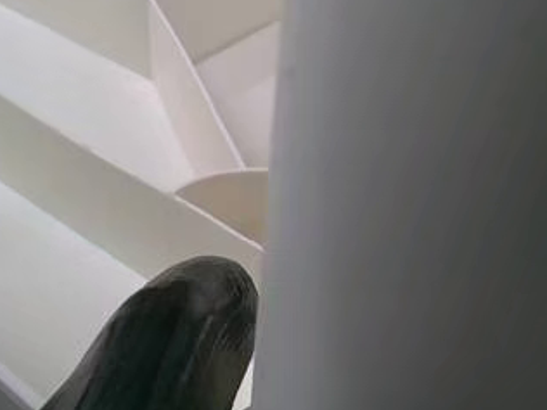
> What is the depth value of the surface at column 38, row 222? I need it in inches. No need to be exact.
7 inches.
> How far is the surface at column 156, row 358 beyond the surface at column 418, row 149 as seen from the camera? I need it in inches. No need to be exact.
1 inch.
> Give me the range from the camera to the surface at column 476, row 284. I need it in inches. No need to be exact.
2 inches.
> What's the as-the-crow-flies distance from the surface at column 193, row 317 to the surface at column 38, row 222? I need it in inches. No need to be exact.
5 inches.
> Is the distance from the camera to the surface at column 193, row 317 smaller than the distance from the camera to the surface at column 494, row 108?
Nope.
